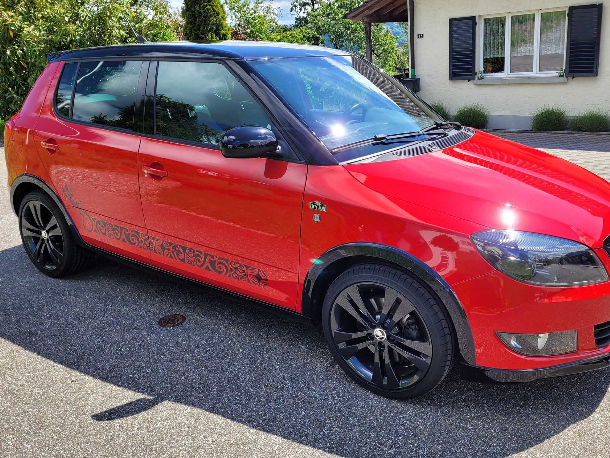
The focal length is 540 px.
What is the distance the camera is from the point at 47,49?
1164 cm

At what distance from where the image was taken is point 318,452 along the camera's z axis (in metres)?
2.58

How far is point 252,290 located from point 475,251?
56.0 inches

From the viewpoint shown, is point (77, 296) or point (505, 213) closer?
point (505, 213)

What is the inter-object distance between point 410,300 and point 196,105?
1833 mm

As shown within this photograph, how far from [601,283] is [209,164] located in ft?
7.26

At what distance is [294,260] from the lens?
3039 millimetres

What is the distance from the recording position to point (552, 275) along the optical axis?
2.42m

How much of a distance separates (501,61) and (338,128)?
10.6 m

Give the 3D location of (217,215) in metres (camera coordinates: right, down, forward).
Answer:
(-0.53, -0.08, 3.30)

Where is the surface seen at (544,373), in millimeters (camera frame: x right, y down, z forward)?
(1126, 676, 2526)

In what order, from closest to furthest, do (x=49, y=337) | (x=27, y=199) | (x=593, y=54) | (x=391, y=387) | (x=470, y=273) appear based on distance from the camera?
(x=470, y=273) → (x=391, y=387) → (x=49, y=337) → (x=27, y=199) → (x=593, y=54)

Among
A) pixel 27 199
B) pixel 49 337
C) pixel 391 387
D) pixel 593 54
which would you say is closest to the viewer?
pixel 391 387

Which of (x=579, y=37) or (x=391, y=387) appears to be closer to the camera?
(x=391, y=387)

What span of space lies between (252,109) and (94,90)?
1.57 metres

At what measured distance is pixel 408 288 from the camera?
104 inches

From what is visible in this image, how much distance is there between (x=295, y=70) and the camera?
11.2ft

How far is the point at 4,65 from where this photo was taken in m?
12.0

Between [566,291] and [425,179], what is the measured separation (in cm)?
85

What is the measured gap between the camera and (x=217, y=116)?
3.35 meters

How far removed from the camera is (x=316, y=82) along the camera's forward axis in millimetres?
3433

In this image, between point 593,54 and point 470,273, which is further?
point 593,54

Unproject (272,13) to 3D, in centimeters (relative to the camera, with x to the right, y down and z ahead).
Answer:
(-142, -932, 2333)
